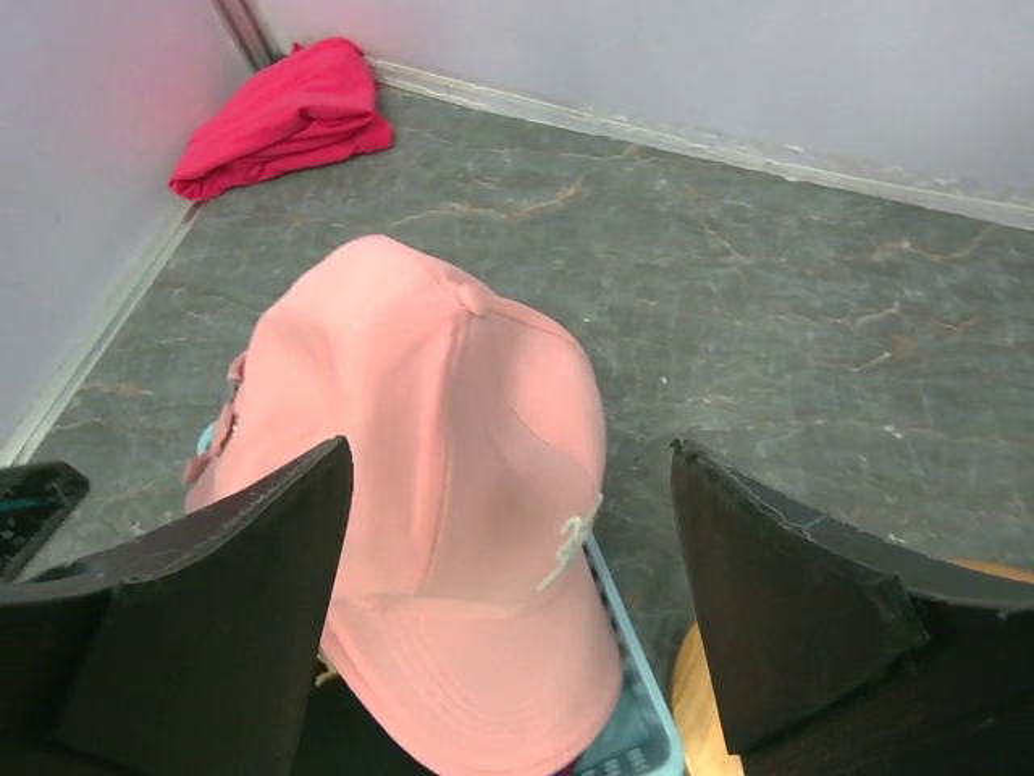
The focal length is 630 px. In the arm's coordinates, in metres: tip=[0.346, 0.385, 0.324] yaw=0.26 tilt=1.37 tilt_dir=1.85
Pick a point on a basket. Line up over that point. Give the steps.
Basket: pixel (640, 742)
Spot straight below the gripper: (545, 571)
Error right in the picture ≈ 0.041 m
Error up in the picture ≈ -0.067 m
Picture right, in the arm's axes = (cos(yaw), sin(yaw)) = (cos(0.26), sin(0.26)) = (0.966, 0.257)
Picture up, in the arm's axes = (-sin(yaw), cos(yaw)) = (-0.257, 0.966)
Move = error right × picture right + error up × picture up = 0.041 × (0.966, 0.257) + (-0.067) × (-0.257, 0.966) = (0.057, -0.054) m
New position = tip + move = (0.346, 0.385) + (0.057, -0.054) = (0.403, 0.331) m
Length of the move = √(0.057² + (-0.054)²) = 0.079 m
Already lined up (within 0.02 m)? 0.079 ≥ 0.02, so no
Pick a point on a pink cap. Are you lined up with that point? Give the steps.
Pink cap: pixel (469, 631)
Spot straight below the gripper: (545, 571)
Error right in the picture ≈ -0.037 m
Error up in the picture ≈ -0.019 m
Picture right, in the arm's axes = (cos(yaw), sin(yaw)) = (cos(0.26), sin(0.26)) = (0.966, 0.257)
Picture up, in the arm's axes = (-sin(yaw), cos(yaw)) = (-0.257, 0.966)
Move = error right × picture right + error up × picture up = -0.037 × (0.966, 0.257) + (-0.019) × (-0.257, 0.966) = (-0.031, -0.028) m
New position = tip + move = (0.346, 0.385) + (-0.031, -0.028) = (0.315, 0.357) m
Length of the move = √((-0.031)² + (-0.028)²) = 0.042 m
Lined up (within 0.02 m)? 0.042 ≥ 0.02, so no
